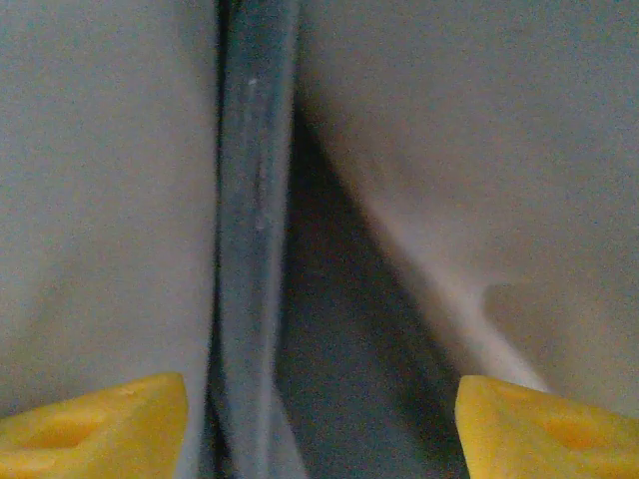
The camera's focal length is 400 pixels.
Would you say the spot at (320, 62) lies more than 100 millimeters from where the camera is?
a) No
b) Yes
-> b
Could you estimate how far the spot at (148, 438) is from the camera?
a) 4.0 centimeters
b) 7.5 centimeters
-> b
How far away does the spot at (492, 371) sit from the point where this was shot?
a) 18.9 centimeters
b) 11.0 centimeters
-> b
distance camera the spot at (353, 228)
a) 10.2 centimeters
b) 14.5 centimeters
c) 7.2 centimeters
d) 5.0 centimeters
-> b
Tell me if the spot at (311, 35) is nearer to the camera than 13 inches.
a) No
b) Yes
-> b
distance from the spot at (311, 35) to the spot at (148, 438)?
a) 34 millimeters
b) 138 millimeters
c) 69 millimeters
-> b
